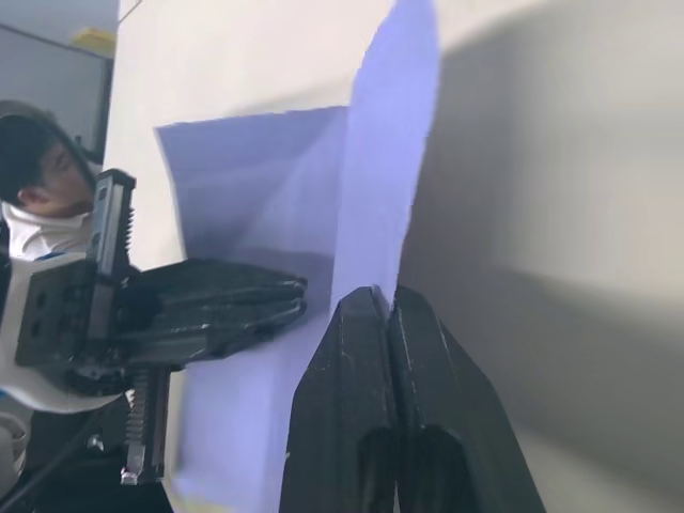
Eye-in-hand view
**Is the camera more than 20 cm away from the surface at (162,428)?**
No

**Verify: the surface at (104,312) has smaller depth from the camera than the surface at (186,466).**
Yes

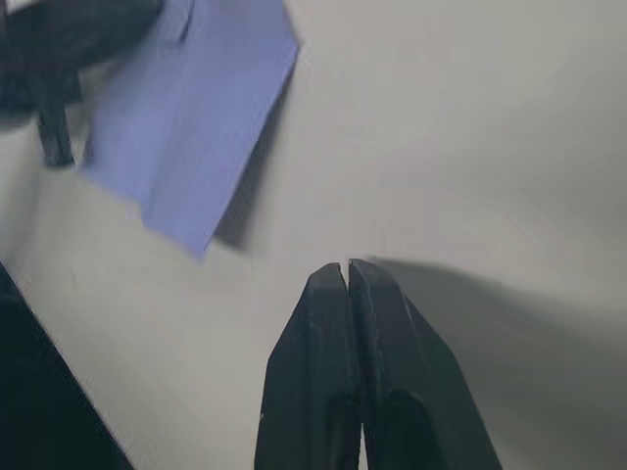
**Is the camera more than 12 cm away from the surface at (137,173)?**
Yes

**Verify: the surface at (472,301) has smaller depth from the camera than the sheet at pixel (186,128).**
Yes

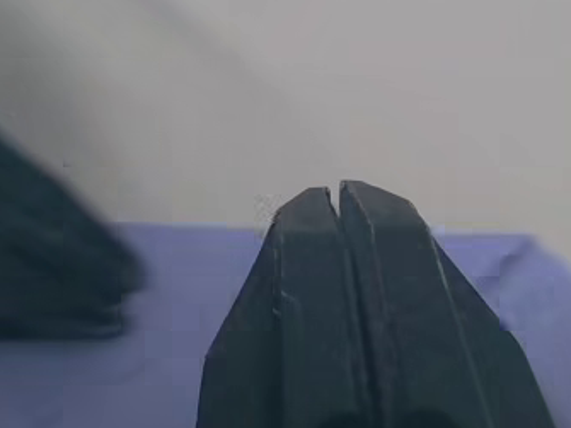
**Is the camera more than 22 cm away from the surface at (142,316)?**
No

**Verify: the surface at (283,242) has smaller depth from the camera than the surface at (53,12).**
Yes

